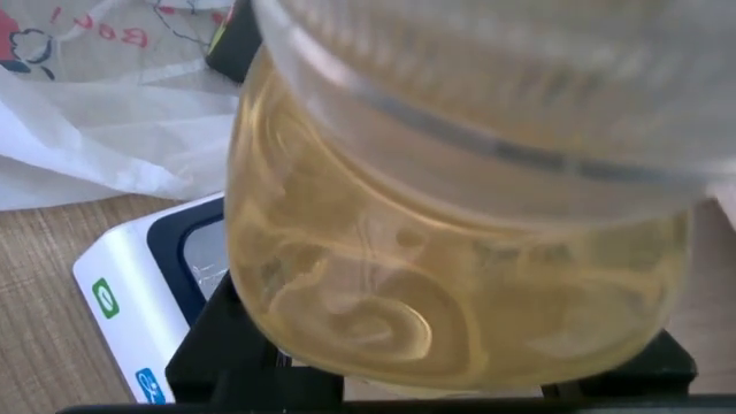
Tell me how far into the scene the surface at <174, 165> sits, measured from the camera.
Approximately 22.8 centimetres
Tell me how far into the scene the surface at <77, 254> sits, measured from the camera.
Approximately 19.0 centimetres
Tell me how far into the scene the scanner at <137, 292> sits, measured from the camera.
Approximately 16.0 centimetres
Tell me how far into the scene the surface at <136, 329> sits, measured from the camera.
Approximately 16.5 centimetres
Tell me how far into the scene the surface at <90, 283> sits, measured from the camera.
Approximately 17.5 centimetres
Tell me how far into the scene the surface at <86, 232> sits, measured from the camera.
Approximately 19.7 centimetres
